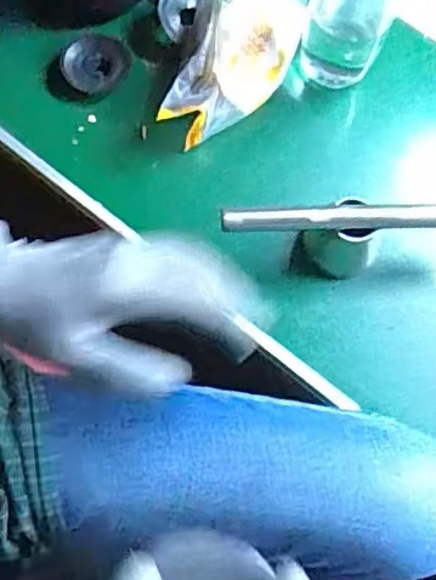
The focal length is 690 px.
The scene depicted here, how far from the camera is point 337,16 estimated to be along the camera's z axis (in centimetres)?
56.5

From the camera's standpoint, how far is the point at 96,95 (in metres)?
0.60

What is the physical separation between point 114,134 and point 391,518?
37.8 centimetres

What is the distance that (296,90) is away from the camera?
0.64 metres

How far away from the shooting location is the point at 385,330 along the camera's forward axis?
563 millimetres

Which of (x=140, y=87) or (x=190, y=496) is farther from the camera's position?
(x=140, y=87)

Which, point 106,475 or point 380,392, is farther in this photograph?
point 380,392

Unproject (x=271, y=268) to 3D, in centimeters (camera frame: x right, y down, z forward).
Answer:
(4.2, -1.7, 54.7)

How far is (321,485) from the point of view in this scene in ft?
1.37

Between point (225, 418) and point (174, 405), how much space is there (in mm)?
35

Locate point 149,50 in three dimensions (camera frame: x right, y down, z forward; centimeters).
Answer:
(-6.2, -21.8, 61.7)

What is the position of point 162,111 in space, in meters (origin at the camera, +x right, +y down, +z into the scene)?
(-0.045, -0.144, 0.547)

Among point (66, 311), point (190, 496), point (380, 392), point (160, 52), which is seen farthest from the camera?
point (160, 52)

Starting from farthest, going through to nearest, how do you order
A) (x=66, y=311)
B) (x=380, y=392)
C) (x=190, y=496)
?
(x=380, y=392), (x=190, y=496), (x=66, y=311)

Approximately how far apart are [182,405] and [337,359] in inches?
6.25

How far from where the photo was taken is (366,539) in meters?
0.41

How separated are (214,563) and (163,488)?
0.326 ft

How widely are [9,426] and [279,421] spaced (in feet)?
0.57

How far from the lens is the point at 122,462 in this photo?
0.43m

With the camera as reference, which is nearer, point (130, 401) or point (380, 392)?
point (130, 401)

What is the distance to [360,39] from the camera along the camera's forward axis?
1.900ft

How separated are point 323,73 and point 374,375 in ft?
0.90

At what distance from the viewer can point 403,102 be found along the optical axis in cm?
62.8
